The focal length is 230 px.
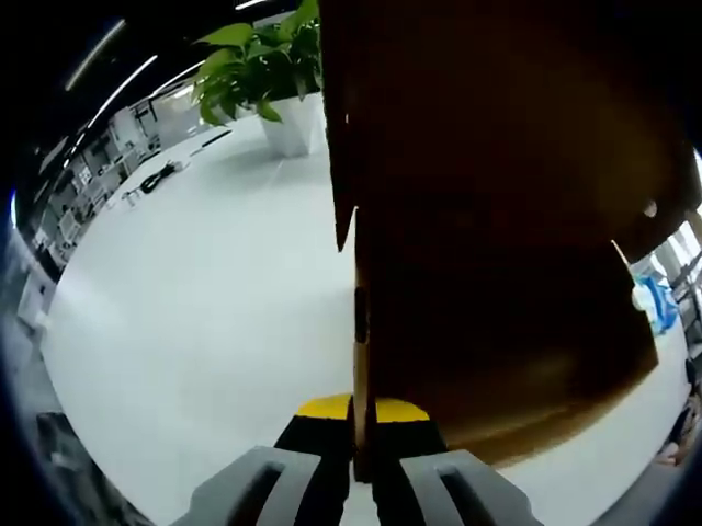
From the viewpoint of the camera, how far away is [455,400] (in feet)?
0.493

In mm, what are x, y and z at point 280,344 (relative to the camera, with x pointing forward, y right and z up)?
(193, -74, -54)

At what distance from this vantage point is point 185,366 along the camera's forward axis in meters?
0.175

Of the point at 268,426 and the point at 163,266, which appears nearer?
the point at 268,426

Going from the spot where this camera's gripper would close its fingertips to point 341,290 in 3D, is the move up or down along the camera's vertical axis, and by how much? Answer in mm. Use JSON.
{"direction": "up", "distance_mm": 44}

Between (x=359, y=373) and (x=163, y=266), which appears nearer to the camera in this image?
(x=359, y=373)

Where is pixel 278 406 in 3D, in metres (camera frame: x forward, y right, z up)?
(0.162, -0.069, -0.100)

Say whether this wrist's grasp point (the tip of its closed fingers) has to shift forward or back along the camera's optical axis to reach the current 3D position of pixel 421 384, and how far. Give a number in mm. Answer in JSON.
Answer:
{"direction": "forward", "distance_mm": 33}

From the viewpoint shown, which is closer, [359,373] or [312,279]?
[359,373]

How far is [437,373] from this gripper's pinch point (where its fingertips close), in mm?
73

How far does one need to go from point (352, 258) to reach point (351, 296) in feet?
0.152

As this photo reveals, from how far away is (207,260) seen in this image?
0.825ft

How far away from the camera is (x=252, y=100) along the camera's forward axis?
257mm

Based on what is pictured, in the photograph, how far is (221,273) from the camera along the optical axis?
23.8 centimetres

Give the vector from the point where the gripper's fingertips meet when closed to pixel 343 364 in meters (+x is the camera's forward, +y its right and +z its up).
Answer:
(0.058, -0.013, -0.016)

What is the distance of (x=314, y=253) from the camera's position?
0.249 metres

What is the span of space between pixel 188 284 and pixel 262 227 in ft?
0.411

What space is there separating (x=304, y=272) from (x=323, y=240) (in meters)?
0.048

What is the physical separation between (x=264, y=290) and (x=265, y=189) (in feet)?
0.668

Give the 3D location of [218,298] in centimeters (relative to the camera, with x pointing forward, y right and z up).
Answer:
(21.9, -15.8, -1.6)

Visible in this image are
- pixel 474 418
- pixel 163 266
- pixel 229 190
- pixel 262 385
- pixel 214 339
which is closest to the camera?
pixel 474 418

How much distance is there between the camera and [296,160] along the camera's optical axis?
15.08 inches

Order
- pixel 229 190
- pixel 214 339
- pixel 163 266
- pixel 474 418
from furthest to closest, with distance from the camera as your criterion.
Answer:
1. pixel 229 190
2. pixel 163 266
3. pixel 214 339
4. pixel 474 418

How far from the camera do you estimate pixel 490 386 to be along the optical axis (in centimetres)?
15.3

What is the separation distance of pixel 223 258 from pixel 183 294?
2.78 inches

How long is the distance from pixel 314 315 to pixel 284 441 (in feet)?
0.494

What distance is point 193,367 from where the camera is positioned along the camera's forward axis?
0.575 feet
